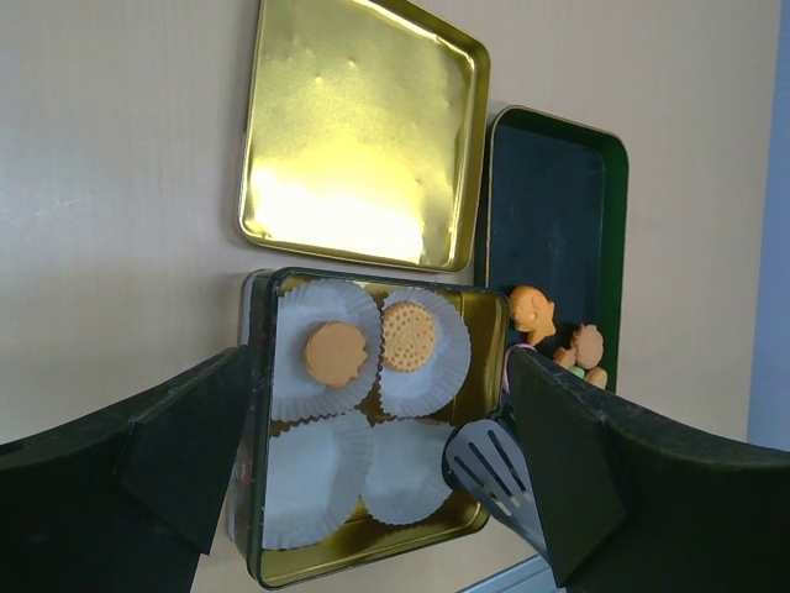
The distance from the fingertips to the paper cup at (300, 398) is 6.3 inches.
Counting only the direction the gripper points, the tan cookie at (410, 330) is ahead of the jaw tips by 4.6 inches.
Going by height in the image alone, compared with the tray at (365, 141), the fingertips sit lower.
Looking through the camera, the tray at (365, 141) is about 12.8 inches away.
